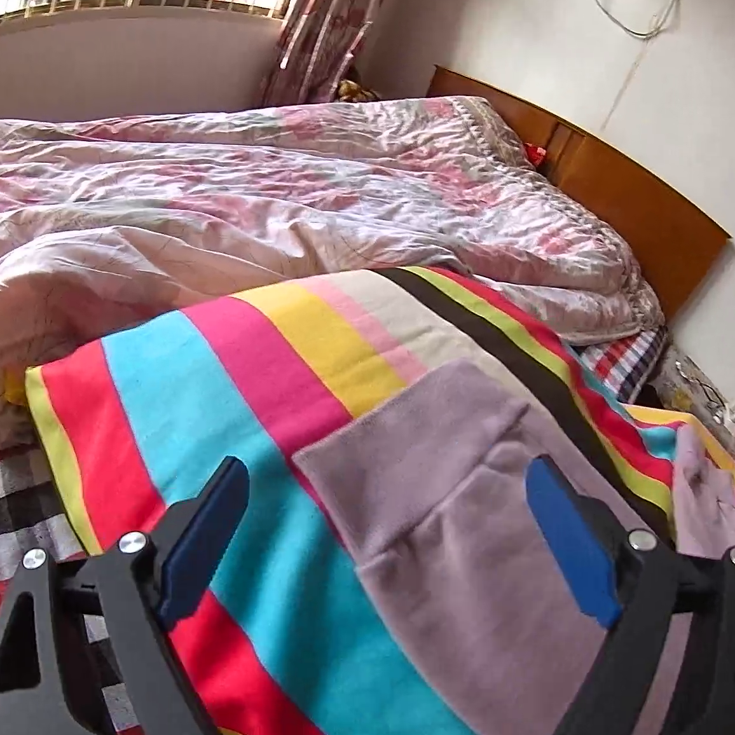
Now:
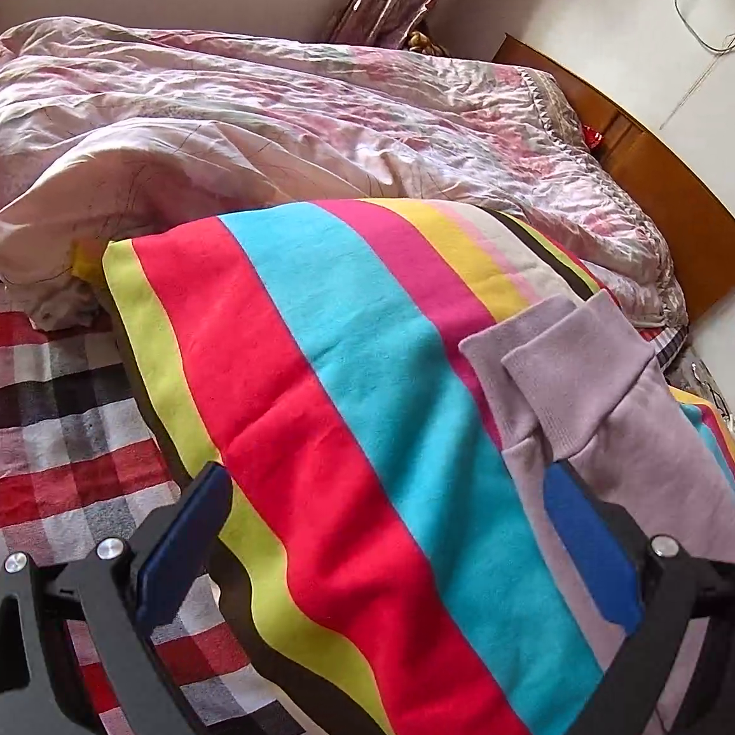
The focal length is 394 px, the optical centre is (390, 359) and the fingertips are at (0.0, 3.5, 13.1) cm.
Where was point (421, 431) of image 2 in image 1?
[264, 558]
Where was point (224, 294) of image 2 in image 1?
[101, 424]
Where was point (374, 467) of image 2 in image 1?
[218, 599]
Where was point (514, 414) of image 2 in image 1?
[365, 529]
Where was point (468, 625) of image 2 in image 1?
out of view
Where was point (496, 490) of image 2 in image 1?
[356, 609]
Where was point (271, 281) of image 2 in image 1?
[132, 410]
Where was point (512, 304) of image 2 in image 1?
[383, 390]
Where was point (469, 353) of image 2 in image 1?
[307, 467]
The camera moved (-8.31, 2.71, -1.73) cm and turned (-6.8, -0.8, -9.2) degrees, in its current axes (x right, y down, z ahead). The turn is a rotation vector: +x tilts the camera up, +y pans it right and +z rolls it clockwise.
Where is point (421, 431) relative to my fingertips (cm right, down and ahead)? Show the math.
Same point in image 1: (264, 558)
Lens distortion: too large to triangulate
Estimated depth: about 18.6 cm
Right of the camera = (x - centre x) * depth / focal length = (421 - 390) * 18.6 / 394 = 1.5 cm
Down from the camera = (y - centre y) * depth / focal length = (431 - 359) * 18.6 / 394 = 3.4 cm
From the fingertips = (right, down, depth) - fingertips = (1.5, 3.4, 18.6) - (0.0, 3.5, 13.1) = (1.5, -0.1, 5.5) cm
Between the fingers? no
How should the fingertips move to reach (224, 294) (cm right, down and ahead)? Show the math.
Same point in image 1: (101, 424)
Lens distortion: too large to triangulate
Estimated depth: about 21.9 cm
Right of the camera: about -9.9 cm
Down from the camera: about -3.9 cm
From the fingertips = (right, down, depth) - fingertips = (-9.9, -3.9, 21.9) - (0.0, 3.5, 13.1) = (-9.9, -7.4, 8.8) cm
Between the fingers? no
